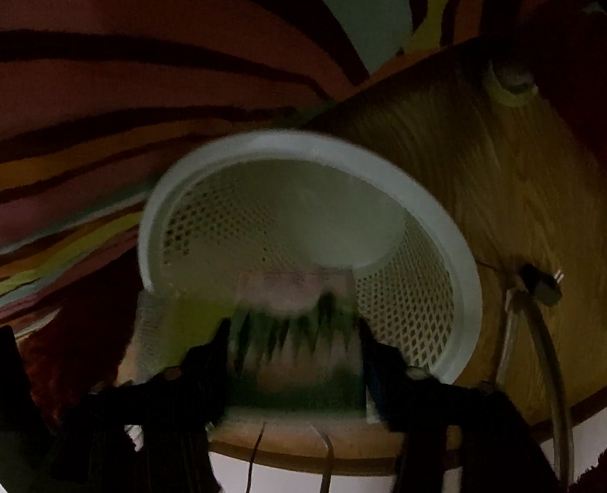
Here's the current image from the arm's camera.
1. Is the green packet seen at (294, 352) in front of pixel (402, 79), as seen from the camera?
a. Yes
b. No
a
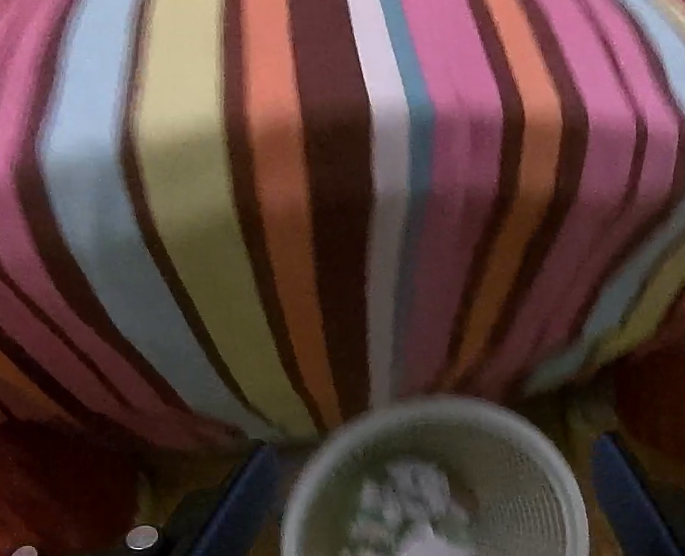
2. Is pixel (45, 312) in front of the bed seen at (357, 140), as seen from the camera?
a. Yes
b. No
b
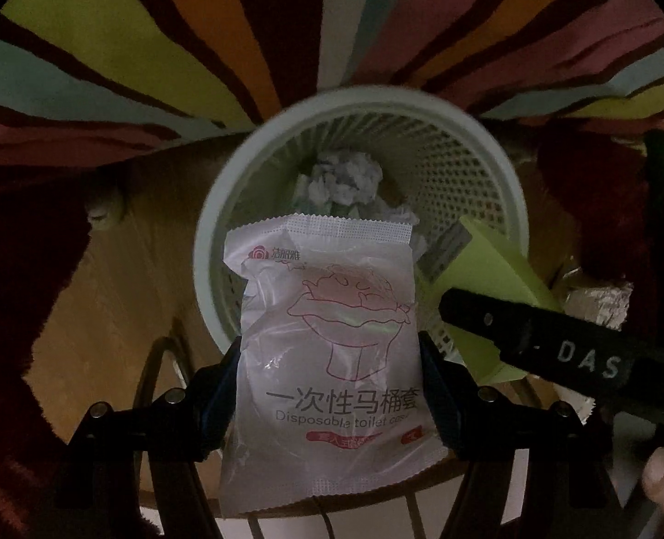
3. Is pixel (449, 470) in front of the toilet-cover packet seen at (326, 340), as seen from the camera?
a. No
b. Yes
a
